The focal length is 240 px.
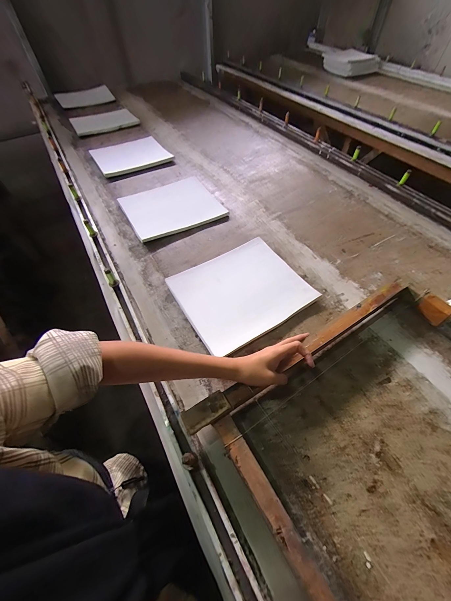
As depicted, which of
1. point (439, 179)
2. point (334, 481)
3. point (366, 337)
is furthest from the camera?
point (439, 179)

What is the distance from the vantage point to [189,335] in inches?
19.76

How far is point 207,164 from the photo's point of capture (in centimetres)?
92.6

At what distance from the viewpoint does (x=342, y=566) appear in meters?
0.309

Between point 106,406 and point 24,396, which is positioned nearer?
point 24,396

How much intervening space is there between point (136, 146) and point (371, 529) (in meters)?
1.304

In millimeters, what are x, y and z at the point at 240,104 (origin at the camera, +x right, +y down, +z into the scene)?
(76, -1016, 1253)

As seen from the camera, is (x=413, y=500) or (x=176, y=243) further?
(x=176, y=243)

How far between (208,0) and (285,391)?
2531mm

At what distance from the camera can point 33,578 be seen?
0.505ft

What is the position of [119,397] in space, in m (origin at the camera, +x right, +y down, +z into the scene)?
(-0.525, 0.482, 1.202)

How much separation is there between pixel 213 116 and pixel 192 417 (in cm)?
140.9

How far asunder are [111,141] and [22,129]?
1200 mm

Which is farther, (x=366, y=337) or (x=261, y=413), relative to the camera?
(x=366, y=337)

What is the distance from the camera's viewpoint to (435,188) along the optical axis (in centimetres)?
100.5

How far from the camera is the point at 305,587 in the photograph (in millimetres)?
264

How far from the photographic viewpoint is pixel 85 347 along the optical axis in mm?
290

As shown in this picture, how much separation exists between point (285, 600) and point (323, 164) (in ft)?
3.717

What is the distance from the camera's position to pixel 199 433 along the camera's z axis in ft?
1.301

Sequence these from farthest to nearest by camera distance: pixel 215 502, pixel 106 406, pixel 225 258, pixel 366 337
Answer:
pixel 106 406 > pixel 225 258 > pixel 366 337 > pixel 215 502

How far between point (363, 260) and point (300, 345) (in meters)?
0.374

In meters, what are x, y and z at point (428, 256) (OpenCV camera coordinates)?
(0.529, -0.113, 0.630)

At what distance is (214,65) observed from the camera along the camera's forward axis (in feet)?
6.483
